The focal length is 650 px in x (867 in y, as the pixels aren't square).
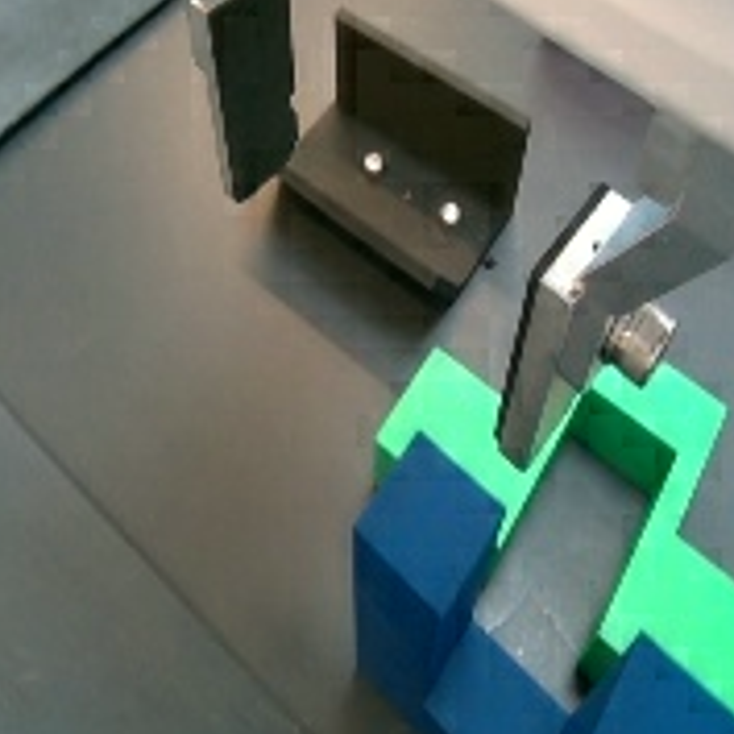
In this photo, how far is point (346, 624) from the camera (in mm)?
263

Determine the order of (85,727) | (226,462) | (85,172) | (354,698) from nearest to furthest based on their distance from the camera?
(85,727), (354,698), (226,462), (85,172)

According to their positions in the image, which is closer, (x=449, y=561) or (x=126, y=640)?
(x=449, y=561)

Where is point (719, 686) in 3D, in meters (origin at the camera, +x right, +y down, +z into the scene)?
(0.123, 0.083, 0.223)

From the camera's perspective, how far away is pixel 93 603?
0.760 feet

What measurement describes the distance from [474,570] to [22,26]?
0.38m

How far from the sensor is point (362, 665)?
24.3 cm

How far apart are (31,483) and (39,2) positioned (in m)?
0.26

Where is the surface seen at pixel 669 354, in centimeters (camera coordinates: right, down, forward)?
(14.9, -0.4, 32.2)

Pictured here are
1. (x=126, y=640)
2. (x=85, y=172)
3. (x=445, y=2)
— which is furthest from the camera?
(x=445, y=2)

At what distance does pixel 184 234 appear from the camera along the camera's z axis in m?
0.36

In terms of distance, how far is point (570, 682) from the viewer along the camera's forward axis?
0.827 ft

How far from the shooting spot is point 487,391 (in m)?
0.28

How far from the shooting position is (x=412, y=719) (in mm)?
235

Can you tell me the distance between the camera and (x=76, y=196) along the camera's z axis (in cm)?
37.2

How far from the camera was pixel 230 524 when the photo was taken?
0.28m

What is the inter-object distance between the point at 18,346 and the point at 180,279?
8.6cm

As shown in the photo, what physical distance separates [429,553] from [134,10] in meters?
0.38

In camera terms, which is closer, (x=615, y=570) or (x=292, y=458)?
(x=615, y=570)

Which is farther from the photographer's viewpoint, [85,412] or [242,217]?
[242,217]

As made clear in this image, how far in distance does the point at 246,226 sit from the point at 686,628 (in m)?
0.26

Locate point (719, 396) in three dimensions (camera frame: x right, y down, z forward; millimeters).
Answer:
(168, 11, 312)

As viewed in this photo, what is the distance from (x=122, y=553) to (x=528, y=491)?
6.55 inches
